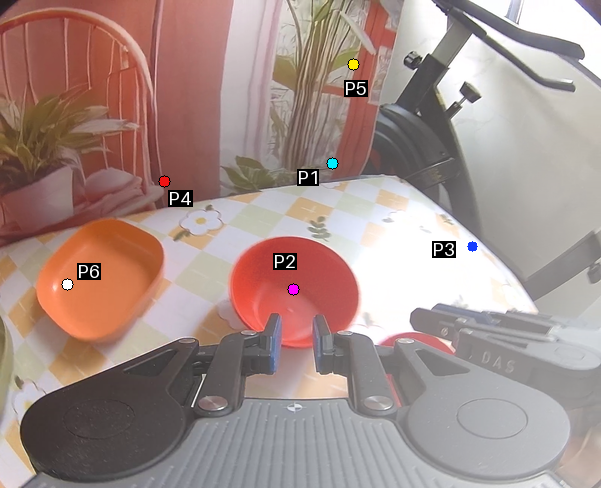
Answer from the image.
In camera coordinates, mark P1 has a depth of 25.9 inches.
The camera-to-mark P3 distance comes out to 17.0 inches.
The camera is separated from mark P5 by 18.9 inches.
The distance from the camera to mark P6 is 9.7 inches.
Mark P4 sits 17.9 inches from the camera.
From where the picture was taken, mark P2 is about 11.8 inches away.
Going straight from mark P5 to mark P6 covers 24.6 inches.
